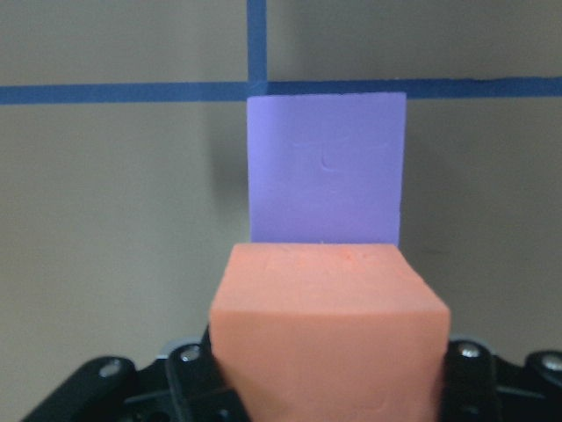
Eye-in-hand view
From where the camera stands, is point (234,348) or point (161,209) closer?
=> point (234,348)
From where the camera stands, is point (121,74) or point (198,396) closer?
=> point (198,396)
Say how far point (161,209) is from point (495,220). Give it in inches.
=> 7.2 in
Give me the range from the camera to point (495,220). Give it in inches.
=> 8.7 in
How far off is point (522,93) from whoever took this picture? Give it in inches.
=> 8.1 in
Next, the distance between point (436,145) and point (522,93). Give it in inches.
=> 1.9 in
